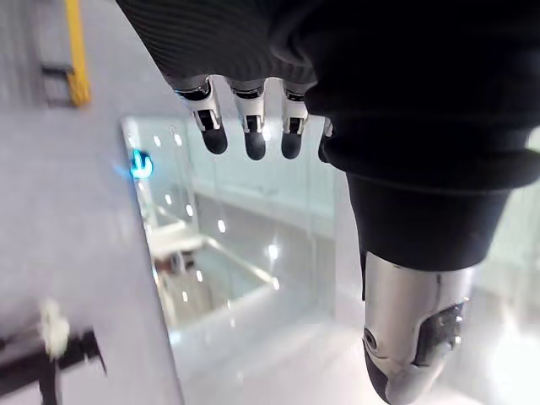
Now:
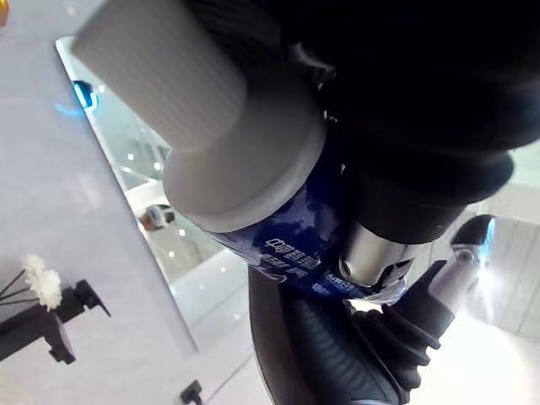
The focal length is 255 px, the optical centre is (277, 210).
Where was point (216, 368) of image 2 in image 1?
out of view
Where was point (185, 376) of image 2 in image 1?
out of view
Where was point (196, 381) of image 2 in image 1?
out of view
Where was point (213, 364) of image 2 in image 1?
out of view
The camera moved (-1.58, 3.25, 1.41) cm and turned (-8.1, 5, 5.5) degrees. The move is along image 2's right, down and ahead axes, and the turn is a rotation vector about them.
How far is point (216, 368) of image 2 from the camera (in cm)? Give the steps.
Same point in image 1: out of view, so can't triangulate
Depth by eye ≈ 90.5 cm
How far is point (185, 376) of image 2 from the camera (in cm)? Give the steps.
Same point in image 1: out of view, so can't triangulate
Depth by eye ≈ 80.3 cm
